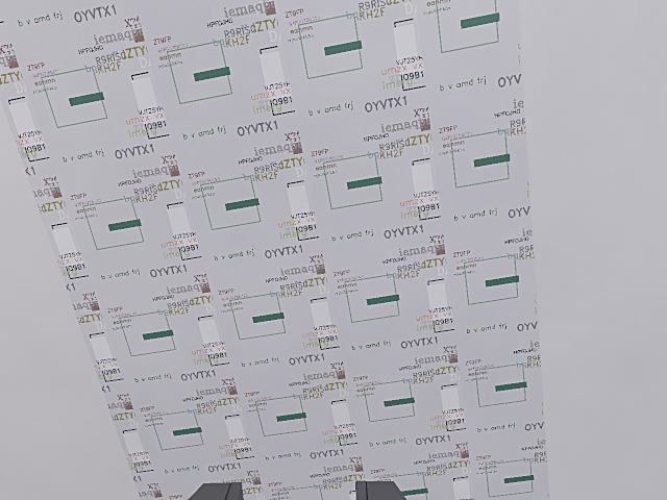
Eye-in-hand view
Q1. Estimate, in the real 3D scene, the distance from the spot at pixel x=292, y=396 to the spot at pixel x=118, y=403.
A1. 8.7 cm

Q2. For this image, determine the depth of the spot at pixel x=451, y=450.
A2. 21.0 cm

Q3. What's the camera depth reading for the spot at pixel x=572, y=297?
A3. 18.9 cm

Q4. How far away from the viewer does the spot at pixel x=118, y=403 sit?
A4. 20.8 cm

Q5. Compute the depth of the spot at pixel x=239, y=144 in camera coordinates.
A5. 17.6 cm

